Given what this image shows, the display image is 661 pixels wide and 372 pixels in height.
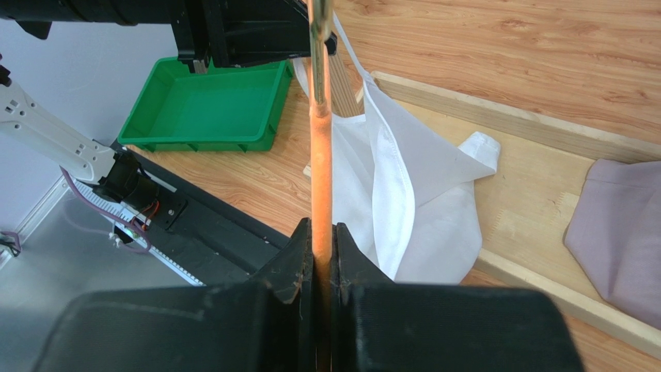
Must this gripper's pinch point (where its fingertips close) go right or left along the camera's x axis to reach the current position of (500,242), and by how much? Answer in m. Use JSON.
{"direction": "right", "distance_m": 0.245}

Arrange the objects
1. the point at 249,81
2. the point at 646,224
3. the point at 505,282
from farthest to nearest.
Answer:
the point at 249,81
the point at 505,282
the point at 646,224

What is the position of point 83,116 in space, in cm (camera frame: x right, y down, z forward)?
(-60.1, -16.9, 81.5)

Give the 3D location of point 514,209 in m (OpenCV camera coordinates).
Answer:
(0.272, 0.036, 0.478)

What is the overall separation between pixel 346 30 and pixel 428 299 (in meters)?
0.811

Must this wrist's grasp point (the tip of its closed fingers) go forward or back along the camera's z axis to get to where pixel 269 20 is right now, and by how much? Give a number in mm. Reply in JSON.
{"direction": "forward", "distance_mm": 69}

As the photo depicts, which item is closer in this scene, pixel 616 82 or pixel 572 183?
pixel 572 183

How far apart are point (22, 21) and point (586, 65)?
0.717 m

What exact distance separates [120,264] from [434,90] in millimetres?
672

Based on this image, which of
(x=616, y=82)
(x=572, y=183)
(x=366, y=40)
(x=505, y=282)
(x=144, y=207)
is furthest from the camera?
(x=366, y=40)

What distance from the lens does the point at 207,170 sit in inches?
27.39

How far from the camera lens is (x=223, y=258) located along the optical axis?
0.588m

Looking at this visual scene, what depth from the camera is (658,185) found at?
406mm

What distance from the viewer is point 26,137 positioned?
0.443 metres

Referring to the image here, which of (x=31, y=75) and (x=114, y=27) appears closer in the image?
(x=31, y=75)

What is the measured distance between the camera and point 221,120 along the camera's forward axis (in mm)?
748

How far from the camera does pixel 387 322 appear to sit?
0.032 metres

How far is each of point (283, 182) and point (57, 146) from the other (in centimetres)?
34.8

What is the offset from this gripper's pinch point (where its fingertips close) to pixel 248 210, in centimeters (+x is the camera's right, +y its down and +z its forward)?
(-14.5, 3.0, 47.3)

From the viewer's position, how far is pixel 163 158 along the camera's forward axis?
2.468 feet

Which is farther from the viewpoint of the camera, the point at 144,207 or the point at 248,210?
the point at 144,207

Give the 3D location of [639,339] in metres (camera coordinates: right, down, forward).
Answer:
(0.333, 0.164, 0.351)

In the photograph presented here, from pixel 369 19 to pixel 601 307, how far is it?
2.207 feet

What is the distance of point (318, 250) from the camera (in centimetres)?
10.3

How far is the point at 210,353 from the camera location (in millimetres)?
30

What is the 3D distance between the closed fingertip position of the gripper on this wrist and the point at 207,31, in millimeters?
150

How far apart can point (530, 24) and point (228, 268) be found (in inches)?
28.00
